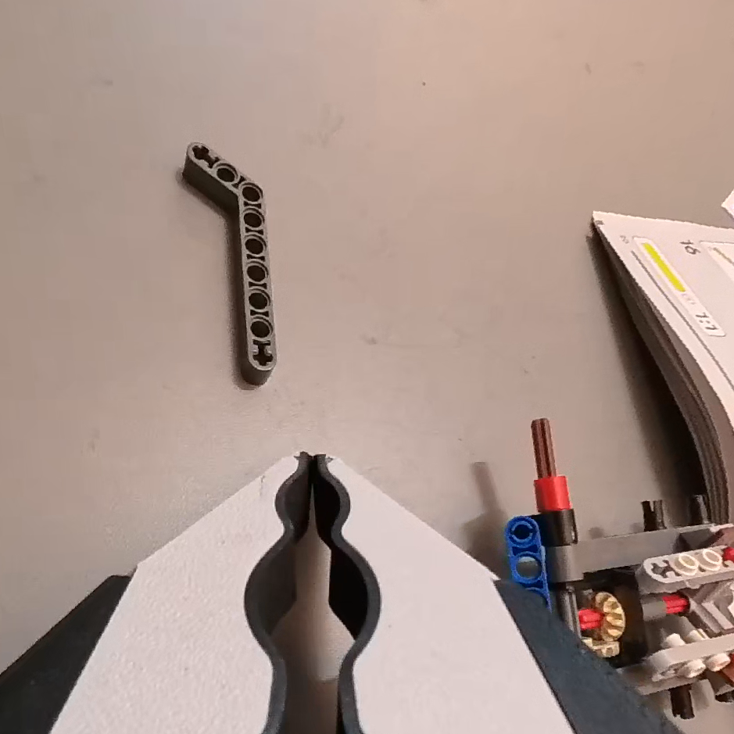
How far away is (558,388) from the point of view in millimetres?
201

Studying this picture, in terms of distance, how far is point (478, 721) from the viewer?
2.61 inches

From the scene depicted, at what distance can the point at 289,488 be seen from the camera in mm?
116

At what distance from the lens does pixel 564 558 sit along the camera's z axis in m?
0.137

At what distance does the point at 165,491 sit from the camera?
0.456 ft

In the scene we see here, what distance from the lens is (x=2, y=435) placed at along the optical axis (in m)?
0.131

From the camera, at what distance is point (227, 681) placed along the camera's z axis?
69 mm
